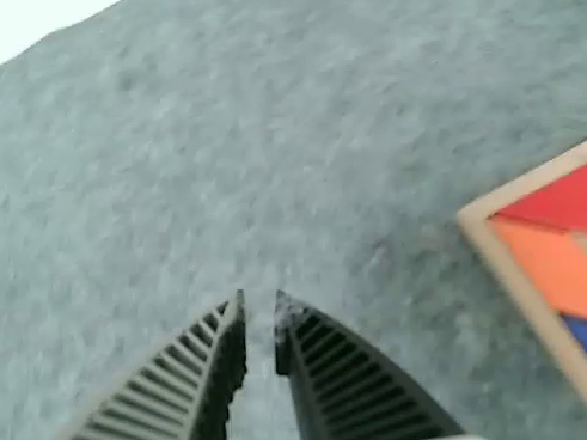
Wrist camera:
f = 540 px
depth reading for pixel column 83, row 85 ... 33.5 cm
viewer distance to pixel column 362, row 385 ... 9.5 cm
pixel column 564, row 189 distance to camera ... 23.7 cm
pixel column 138, row 230 distance from lens ... 29.4 cm
pixel column 513, row 103 observed depth ... 25.7 cm
pixel column 197, row 139 z distance from camera ... 30.1 cm
pixel column 269, row 107 distance to camera ... 29.5 cm
